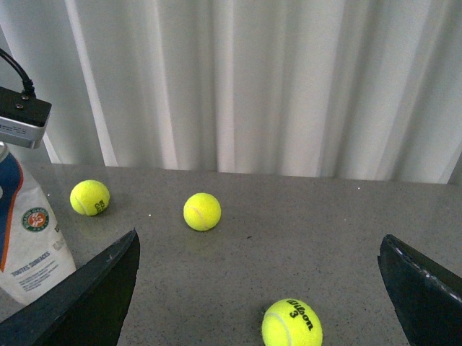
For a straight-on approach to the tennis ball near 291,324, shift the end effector 5.6cm right and 22.2cm down.
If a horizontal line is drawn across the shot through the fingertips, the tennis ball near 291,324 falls below it.
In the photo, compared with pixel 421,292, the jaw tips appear higher.
